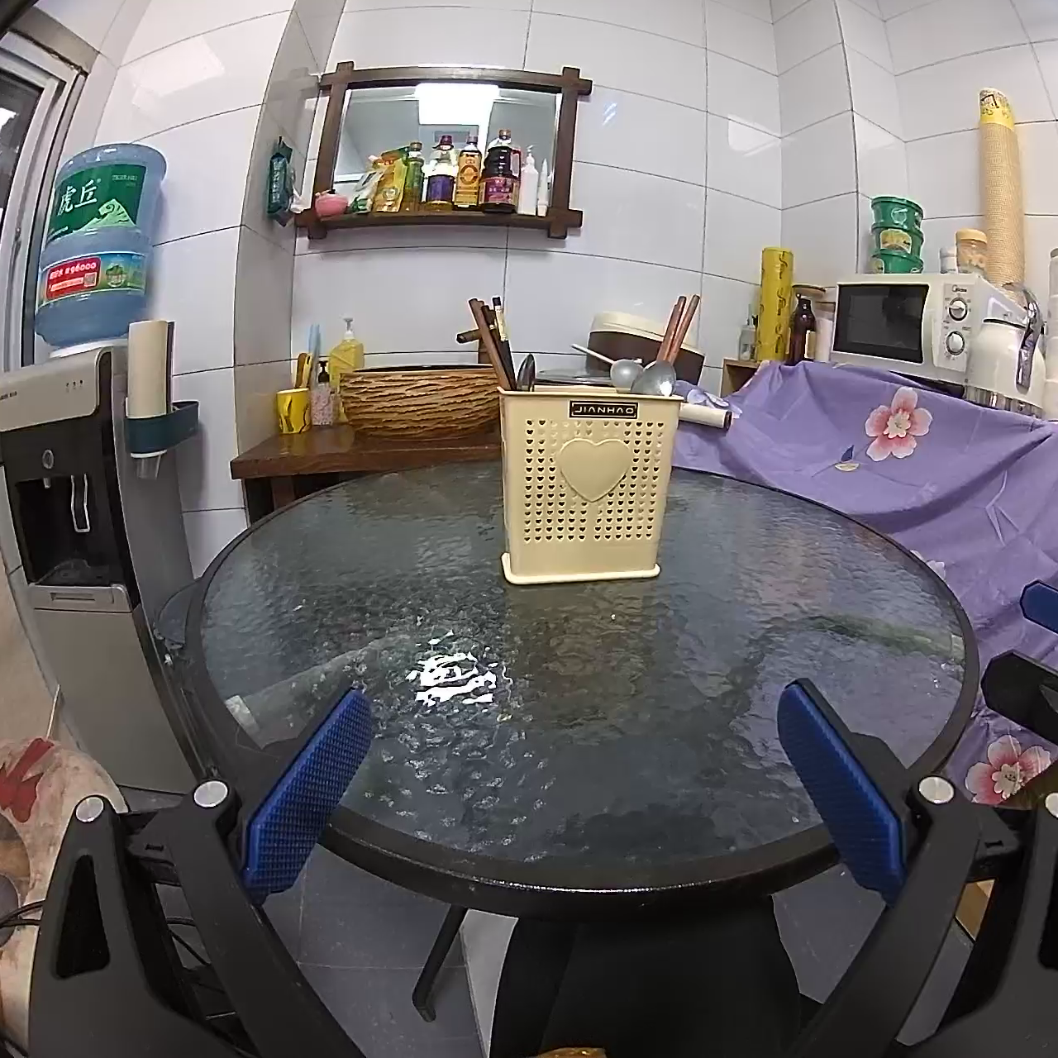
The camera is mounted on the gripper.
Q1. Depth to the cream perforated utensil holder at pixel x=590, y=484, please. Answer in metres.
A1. 0.394 metres.

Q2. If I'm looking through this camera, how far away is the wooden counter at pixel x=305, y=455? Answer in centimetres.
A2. 85.9 centimetres.

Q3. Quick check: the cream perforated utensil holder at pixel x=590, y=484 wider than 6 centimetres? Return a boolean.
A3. True

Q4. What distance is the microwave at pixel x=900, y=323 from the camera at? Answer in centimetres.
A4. 89.5 centimetres.

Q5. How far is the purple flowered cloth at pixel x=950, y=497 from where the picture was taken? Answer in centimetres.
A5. 67.1 centimetres.

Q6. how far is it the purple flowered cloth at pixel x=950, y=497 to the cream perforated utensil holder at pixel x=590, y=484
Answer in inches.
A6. 26.3 inches.

